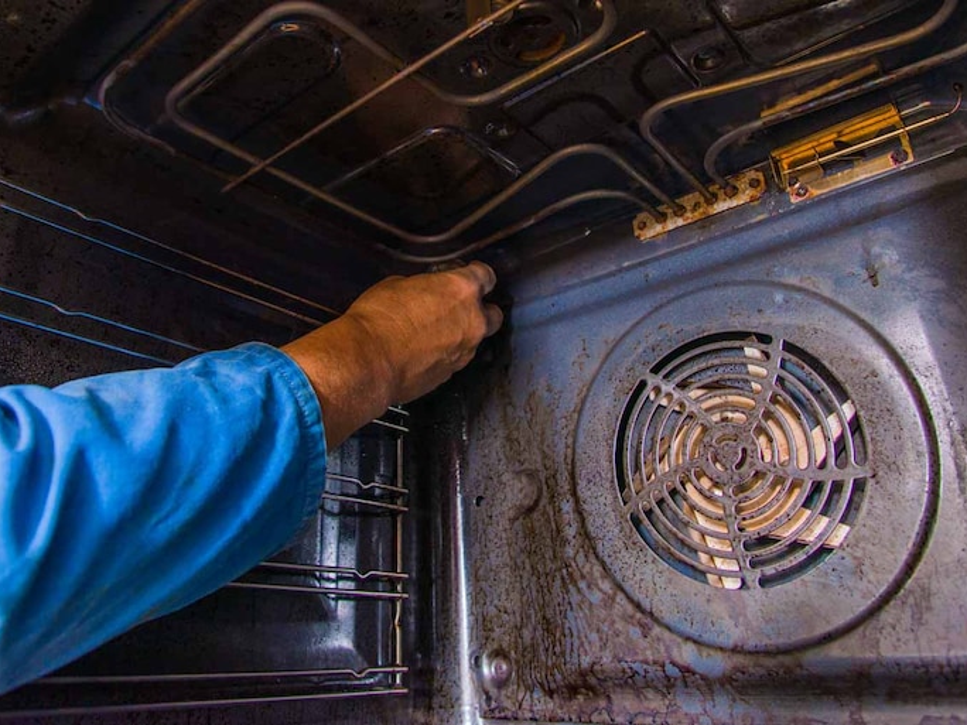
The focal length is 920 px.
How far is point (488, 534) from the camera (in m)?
0.622
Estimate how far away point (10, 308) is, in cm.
47.3
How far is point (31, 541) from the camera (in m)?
0.326
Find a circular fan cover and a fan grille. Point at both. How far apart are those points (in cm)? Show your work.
Circular fan cover: at (754, 467), depth: about 49.7 cm
Fan grille: at (741, 460), depth: about 50.3 cm
Offset across the image: about 0.6 cm
Depth offset = 50.3 - 49.7 = 0.6 cm
Total distance = sqrt(offset across the image^2 + depth offset^2) = sqrt(0.6^2 + 0.6^2) = 0.8 cm
